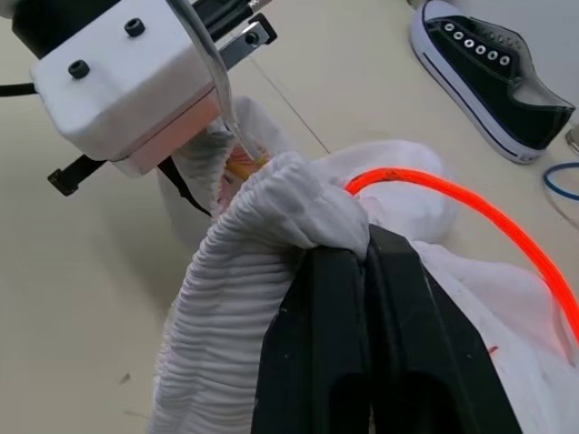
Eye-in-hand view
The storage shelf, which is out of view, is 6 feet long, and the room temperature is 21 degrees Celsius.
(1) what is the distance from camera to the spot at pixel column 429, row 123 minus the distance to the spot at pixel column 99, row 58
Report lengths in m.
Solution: 0.328 m
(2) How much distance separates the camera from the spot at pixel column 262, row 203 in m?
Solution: 0.075 m
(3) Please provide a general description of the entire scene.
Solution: Dark gripper fingers reach up from the bottom of the picture and grasp white cloth with a gathered, ribbed band. A white and black mechanical device is at the upper left, and a bright orange cable or tube curves along the right. A dark shoe with a white sole lies on the pale surface at the upper right.
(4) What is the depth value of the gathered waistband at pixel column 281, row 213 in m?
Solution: 0.076 m
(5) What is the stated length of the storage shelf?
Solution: The storage shelf is stated to be 6 feet long.
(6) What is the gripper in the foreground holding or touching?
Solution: White gathered fabric
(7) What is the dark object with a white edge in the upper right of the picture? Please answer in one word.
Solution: Shoe
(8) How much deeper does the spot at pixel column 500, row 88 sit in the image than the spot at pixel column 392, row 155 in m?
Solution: 0.126 m
